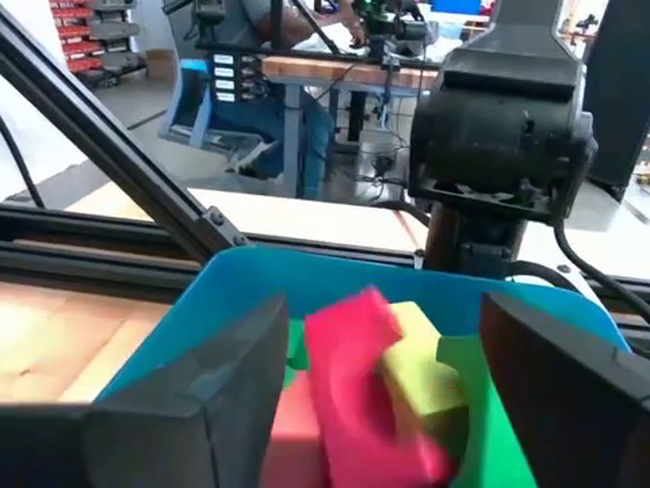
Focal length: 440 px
The camera's distance to the green block at (488, 405) comes out to 0.13 meters.
Looking through the camera, the yellow block at (427, 373) is about 0.14 meters away.
In the depth comparison of the tray at (217, 271) and the pink-red block at (359, 359), the closer one is the pink-red block.
The distance from the camera to the spot at pixel (243, 362) is 0.07 meters.
Looking at the spot at pixel (486, 248) and the spot at pixel (336, 38), the one further back is the spot at pixel (336, 38).
The spot at pixel (610, 75) sits 2.73 meters from the camera.
